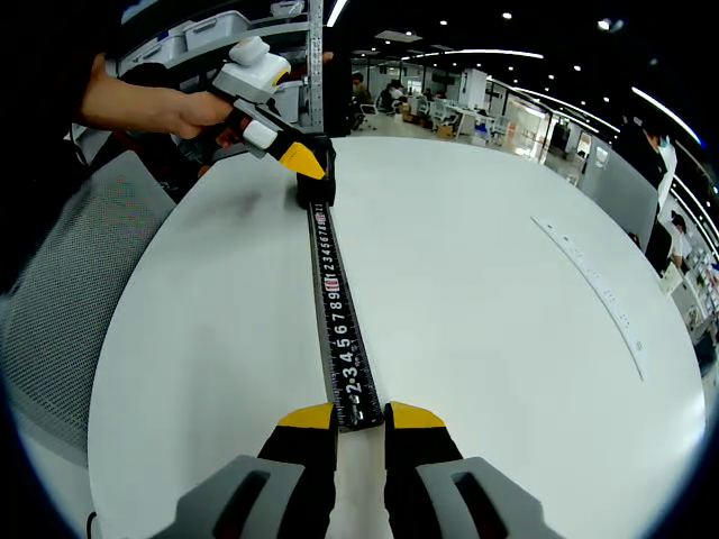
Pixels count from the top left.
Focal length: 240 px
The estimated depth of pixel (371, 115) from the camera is 421.8 cm.
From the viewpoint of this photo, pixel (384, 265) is 20.5 cm away.
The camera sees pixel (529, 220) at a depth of 28.5 cm.
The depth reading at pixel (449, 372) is 14.1 cm.
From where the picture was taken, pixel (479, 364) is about 14.4 cm away.
